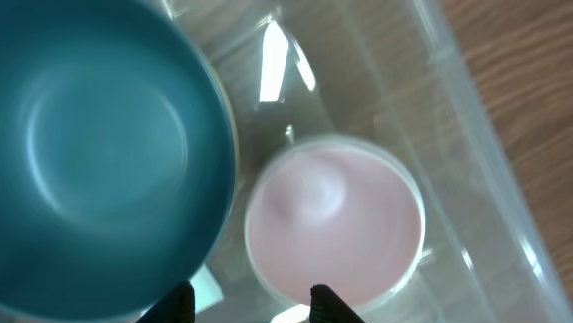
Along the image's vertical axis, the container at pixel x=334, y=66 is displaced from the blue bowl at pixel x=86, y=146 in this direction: up.
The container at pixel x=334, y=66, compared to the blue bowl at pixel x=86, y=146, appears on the right side in the image.
